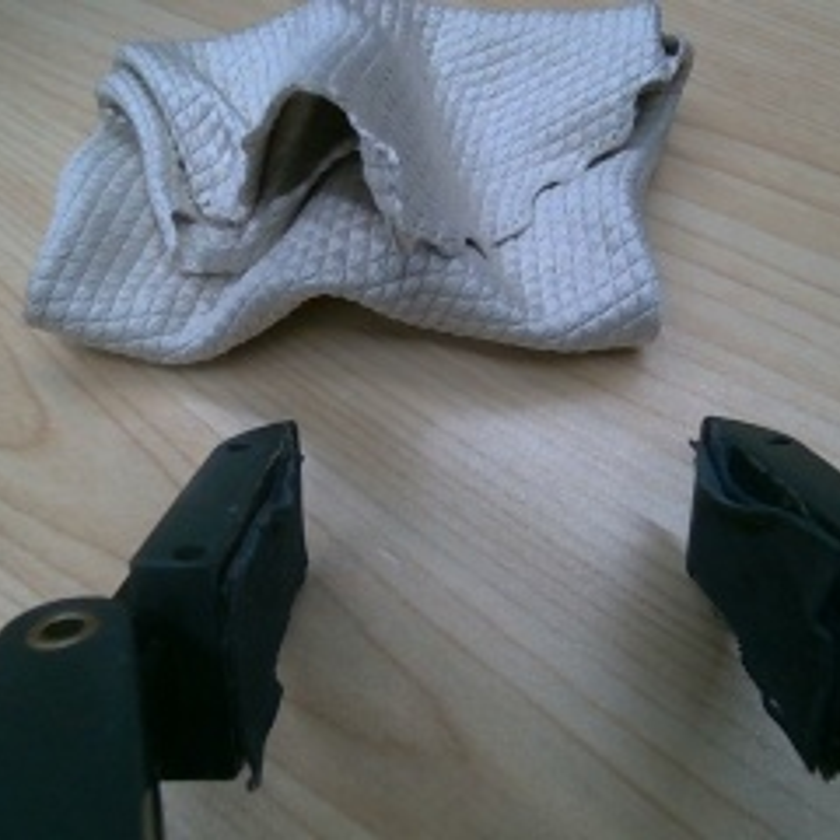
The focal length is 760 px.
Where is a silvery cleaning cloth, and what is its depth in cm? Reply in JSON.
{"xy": [379, 152], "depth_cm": 8.9}
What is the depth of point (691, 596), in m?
0.104
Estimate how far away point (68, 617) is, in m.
0.064
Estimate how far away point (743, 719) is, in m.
0.096
